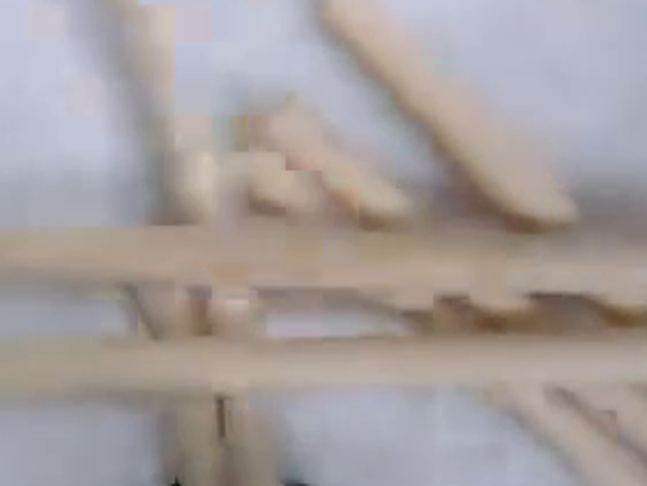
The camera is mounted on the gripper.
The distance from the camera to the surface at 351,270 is 108 mm.
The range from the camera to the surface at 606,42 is 104 mm.
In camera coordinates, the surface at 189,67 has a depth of 103 mm.
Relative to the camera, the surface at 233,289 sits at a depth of 109 mm.
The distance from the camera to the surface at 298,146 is 106 mm.
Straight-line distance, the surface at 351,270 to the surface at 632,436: 38 mm.
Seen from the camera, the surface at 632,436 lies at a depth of 117 mm.
